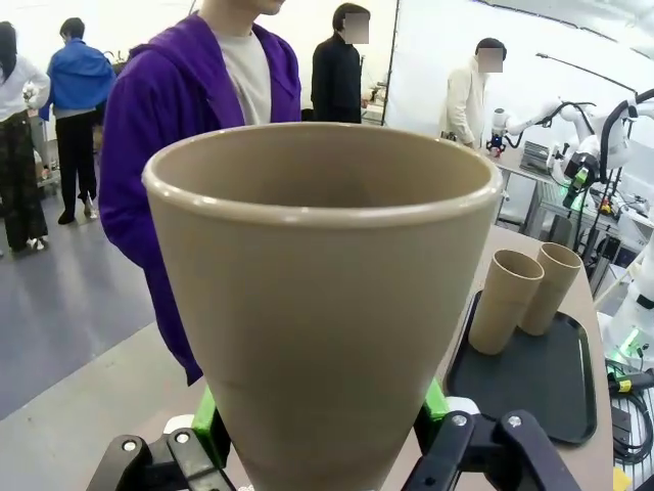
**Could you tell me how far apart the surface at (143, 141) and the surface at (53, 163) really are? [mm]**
around 3351 millimetres

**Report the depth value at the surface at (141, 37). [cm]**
around 296.7 centimetres

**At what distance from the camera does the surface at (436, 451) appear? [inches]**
around 3.1 inches

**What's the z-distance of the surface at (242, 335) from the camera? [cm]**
around 6.0 centimetres

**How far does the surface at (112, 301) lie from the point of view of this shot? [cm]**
around 173.6 centimetres

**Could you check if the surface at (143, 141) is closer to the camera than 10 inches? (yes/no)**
no

